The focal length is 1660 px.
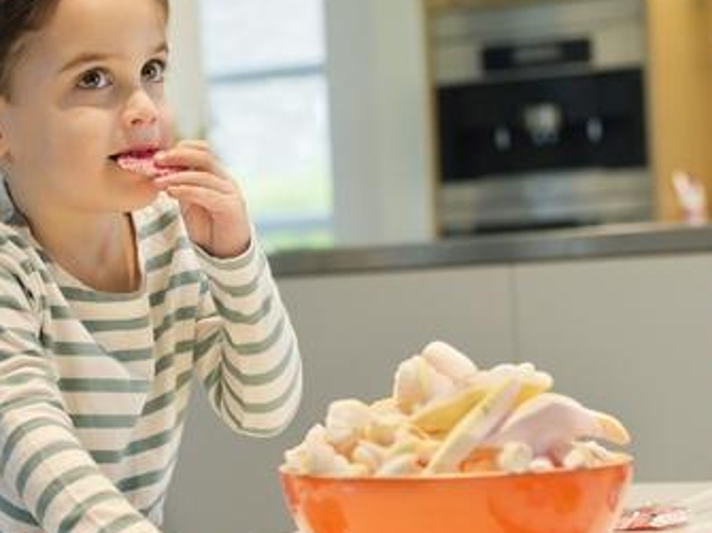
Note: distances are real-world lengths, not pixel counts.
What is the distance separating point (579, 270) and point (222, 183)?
4.38 feet

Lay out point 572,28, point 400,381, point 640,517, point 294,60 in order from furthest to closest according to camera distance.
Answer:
1. point 294,60
2. point 572,28
3. point 640,517
4. point 400,381

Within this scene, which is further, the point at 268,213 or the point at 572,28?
the point at 268,213

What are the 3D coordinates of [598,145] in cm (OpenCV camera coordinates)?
(81, -41, 558)

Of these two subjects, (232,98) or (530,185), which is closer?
(530,185)

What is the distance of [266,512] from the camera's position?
2.66 m

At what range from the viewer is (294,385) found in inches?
55.0

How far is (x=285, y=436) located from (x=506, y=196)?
306 cm

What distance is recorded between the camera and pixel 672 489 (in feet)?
4.72

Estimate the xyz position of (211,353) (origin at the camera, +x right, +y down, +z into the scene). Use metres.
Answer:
(-0.12, 0.07, 1.42)

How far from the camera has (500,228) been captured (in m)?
5.67

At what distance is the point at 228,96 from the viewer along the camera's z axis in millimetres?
9528

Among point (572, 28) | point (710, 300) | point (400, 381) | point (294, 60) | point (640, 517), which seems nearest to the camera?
point (400, 381)

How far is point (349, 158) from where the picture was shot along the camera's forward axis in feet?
19.3

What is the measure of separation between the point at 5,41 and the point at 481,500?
0.66 meters

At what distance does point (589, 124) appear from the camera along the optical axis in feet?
18.4

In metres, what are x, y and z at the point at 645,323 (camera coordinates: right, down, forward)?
(0.44, 0.09, 2.51)

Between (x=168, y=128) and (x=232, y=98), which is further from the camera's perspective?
(x=232, y=98)

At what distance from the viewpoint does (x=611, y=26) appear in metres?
5.55

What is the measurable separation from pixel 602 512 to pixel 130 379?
0.54 meters

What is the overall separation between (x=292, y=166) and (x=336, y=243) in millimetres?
3732

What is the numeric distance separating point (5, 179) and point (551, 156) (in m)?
4.40

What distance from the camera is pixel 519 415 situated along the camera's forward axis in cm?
88
